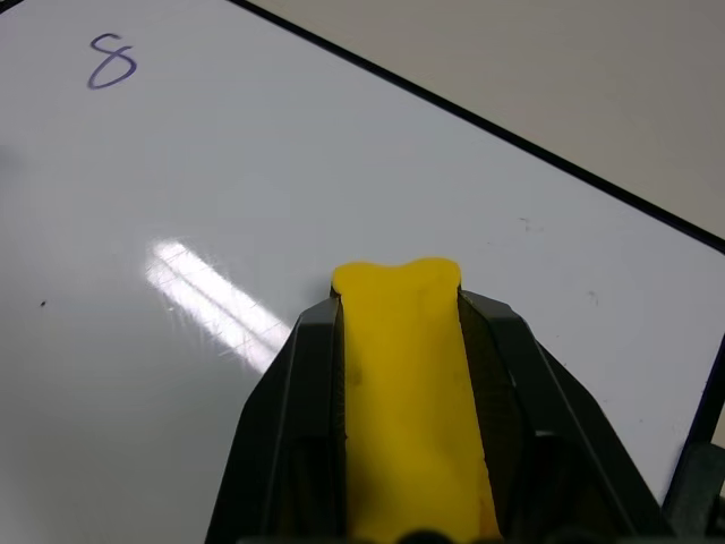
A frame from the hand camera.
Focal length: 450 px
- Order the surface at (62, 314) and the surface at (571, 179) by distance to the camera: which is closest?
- the surface at (62, 314)
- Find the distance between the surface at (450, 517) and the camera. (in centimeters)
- 7.9cm
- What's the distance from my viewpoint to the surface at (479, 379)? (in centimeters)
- 8.5cm
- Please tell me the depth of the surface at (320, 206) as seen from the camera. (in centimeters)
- 14.6cm
